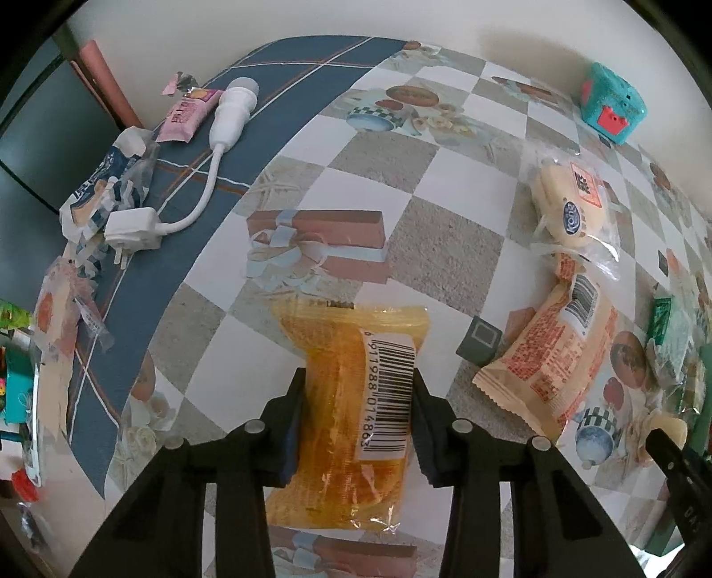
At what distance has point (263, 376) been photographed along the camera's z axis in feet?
0.465

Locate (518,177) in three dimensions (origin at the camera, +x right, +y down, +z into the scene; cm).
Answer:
(12.8, -10.0, 16.8)

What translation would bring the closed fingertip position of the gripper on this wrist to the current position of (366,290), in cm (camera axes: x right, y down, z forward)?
(0.6, -4.3, 2.1)

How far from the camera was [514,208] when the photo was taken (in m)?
0.160

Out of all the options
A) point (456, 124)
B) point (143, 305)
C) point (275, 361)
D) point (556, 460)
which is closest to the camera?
point (556, 460)

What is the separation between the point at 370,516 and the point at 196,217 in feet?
0.732

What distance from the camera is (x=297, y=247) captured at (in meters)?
0.164

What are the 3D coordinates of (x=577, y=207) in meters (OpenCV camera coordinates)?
(0.129, -0.057, 0.112)

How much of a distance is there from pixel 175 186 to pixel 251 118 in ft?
0.339

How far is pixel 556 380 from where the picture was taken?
0.097 m

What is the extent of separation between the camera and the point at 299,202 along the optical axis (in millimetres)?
175

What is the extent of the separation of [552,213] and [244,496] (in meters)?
0.189

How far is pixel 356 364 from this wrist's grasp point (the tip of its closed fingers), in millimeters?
35

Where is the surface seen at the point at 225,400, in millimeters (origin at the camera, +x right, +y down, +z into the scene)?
(-75, 55, 139)

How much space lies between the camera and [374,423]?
0.091 m

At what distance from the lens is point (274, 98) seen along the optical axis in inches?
9.00

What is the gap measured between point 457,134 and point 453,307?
0.506 feet

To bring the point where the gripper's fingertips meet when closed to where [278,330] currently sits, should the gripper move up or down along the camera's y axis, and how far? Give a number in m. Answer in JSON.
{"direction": "up", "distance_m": 0.021}

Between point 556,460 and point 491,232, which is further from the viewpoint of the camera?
point 491,232

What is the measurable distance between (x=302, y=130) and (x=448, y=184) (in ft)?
0.441

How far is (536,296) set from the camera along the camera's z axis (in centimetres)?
14.1

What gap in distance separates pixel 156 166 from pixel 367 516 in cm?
35.8

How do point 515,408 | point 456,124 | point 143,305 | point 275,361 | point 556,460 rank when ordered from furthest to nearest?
point 456,124 → point 143,305 → point 275,361 → point 515,408 → point 556,460

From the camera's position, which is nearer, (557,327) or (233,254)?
(557,327)

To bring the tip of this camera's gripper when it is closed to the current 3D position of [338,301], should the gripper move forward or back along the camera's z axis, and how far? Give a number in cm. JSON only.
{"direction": "forward", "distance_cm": 2.0}

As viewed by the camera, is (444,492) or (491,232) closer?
(444,492)

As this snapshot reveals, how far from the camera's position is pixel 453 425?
76mm
